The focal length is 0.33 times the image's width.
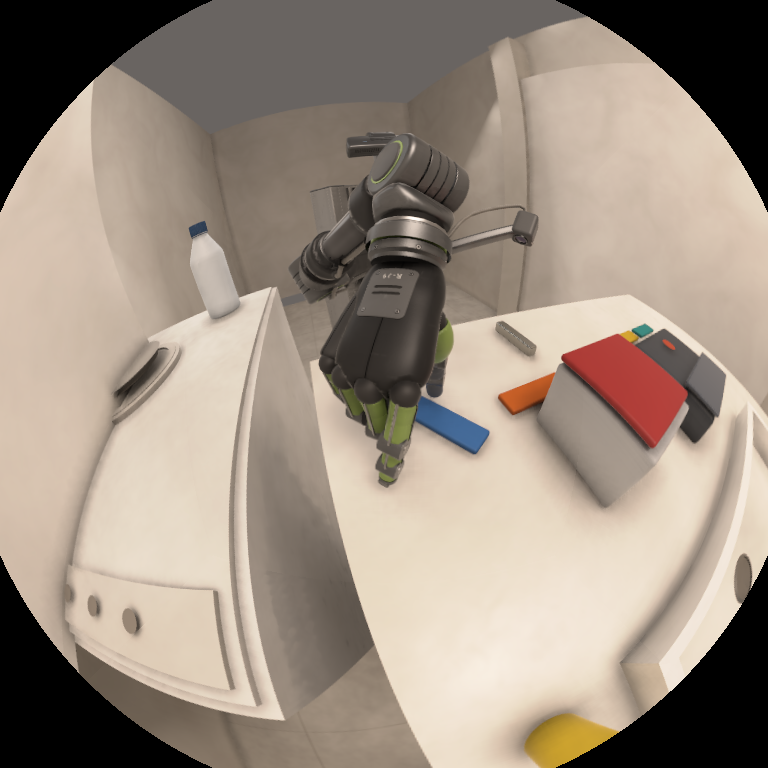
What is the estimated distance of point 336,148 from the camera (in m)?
2.134

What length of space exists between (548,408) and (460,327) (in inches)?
8.35

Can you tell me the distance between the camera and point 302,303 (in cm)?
290.7

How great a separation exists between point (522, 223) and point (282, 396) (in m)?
0.490

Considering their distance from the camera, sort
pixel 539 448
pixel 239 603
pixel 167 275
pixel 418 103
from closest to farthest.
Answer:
pixel 239 603 < pixel 539 448 < pixel 167 275 < pixel 418 103

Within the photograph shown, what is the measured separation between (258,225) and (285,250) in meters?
0.514

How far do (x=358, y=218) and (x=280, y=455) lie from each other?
13.42 inches

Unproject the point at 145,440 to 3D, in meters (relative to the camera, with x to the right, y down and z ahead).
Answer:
(-0.364, 0.086, 0.258)

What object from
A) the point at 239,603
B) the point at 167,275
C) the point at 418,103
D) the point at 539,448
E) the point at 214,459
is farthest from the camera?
the point at 418,103

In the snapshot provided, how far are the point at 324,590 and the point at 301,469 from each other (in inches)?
9.36

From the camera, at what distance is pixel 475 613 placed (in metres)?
0.112

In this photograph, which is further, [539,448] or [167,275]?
[167,275]

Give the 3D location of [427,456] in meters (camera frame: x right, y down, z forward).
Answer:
(0.039, 0.065, 0.218)

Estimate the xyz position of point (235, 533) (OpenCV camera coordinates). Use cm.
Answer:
(-13.7, 13.8, 17.7)

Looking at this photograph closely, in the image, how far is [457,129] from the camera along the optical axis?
4.915 feet

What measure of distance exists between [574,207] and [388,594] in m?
1.788

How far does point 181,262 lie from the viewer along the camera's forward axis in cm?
126.8

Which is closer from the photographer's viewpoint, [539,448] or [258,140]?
[539,448]

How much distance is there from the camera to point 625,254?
29.46 inches

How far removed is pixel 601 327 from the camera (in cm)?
35.7

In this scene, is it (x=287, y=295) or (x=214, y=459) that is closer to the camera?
(x=214, y=459)

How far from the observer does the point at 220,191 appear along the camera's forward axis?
2007 millimetres

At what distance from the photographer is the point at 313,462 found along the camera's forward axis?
1.975ft
